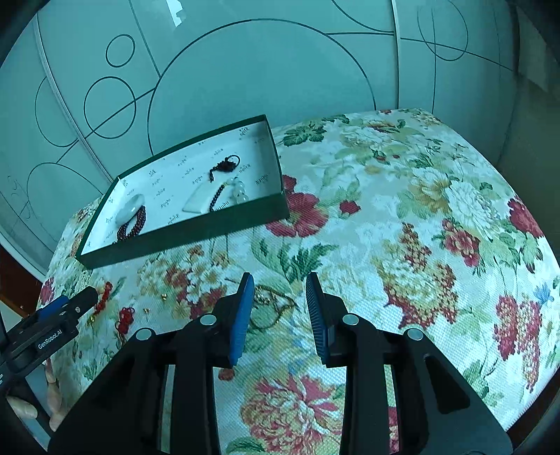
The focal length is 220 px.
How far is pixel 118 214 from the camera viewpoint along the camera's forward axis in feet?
0.939

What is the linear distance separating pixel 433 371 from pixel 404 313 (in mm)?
95

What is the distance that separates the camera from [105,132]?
0.331m

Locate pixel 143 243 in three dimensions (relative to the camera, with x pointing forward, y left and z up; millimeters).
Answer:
(210, 156, -20)

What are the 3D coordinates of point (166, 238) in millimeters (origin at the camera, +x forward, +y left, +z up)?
(210, 124, -14)

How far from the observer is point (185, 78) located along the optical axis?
0.300 meters

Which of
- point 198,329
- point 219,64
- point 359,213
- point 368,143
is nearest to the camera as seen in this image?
point 198,329

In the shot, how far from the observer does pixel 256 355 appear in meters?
0.138

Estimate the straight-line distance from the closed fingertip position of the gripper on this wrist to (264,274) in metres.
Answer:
0.054

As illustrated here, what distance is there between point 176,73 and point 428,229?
448 millimetres

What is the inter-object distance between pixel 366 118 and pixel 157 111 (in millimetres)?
399

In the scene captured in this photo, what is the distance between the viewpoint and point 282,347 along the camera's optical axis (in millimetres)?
138

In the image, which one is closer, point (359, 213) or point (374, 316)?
point (374, 316)

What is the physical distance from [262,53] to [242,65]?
1.66 inches

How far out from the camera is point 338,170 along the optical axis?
24.7 centimetres

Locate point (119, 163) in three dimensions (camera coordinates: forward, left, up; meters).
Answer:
(0.399, 0.388, 0.149)

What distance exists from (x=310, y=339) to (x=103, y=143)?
553 mm

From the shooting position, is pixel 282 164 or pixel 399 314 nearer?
pixel 399 314

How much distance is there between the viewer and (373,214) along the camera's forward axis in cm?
19.5

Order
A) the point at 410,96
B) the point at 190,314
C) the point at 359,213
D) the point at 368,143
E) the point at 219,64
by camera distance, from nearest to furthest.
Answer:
the point at 190,314, the point at 359,213, the point at 368,143, the point at 219,64, the point at 410,96

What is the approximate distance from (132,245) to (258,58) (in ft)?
1.160

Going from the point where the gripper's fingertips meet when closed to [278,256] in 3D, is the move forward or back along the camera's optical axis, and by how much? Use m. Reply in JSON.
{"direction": "forward", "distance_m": 0.061}

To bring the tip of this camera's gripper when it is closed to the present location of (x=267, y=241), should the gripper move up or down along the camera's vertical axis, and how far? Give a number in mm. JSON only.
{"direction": "up", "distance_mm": 22}

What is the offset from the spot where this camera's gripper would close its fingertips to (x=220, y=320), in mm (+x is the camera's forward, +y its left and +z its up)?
(-52, 25, -1)

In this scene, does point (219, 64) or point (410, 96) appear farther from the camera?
point (410, 96)

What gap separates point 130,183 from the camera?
1.190ft

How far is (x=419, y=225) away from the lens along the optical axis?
0.572 ft
